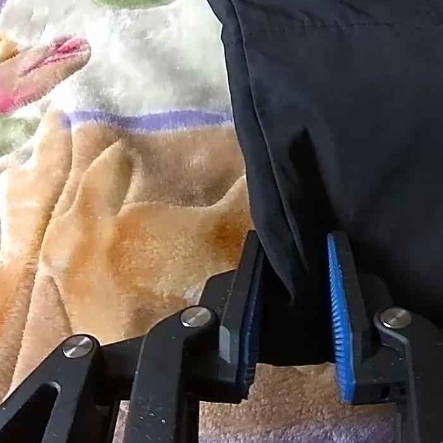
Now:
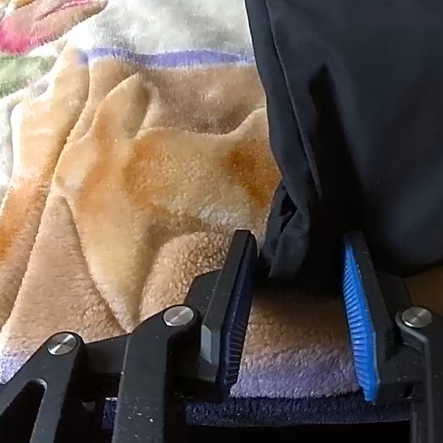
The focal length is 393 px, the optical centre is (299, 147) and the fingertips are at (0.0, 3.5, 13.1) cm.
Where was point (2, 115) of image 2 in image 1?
out of view
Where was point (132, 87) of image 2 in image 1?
[115, 156]
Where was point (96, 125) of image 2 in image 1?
[79, 200]
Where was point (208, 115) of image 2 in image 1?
[194, 184]
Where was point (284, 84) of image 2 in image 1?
[265, 150]
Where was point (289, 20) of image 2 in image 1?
[270, 77]
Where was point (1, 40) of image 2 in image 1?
out of view
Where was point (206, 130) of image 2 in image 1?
[191, 203]
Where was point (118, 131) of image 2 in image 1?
[101, 207]
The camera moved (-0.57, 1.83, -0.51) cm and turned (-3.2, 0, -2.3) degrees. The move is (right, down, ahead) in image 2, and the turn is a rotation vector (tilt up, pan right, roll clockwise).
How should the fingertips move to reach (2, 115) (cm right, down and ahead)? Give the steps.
Same point in image 1: out of view, so can't triangulate
Estimated depth ≈ 14.9 cm
Right of the camera ≈ -14.3 cm
Down from the camera ≈ -1.6 cm
From the fingertips = (right, down, depth) − fingertips = (-14.3, -1.6, 14.9) − (0.0, 3.5, 13.1) = (-14.3, -5.1, 1.8) cm
Would closing now pinch that exact spot? no
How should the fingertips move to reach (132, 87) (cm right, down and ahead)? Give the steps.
Same point in image 1: (115, 156)
Lens distortion: too large to triangulate
Estimated depth ≈ 15.8 cm
Right of the camera ≈ -7.2 cm
Down from the camera ≈ -2.6 cm
From the fingertips = (right, down, depth) − fingertips = (-7.2, -2.6, 15.8) − (0.0, 3.5, 13.1) = (-7.2, -6.1, 2.7) cm
Would closing now pinch that exact spot? no
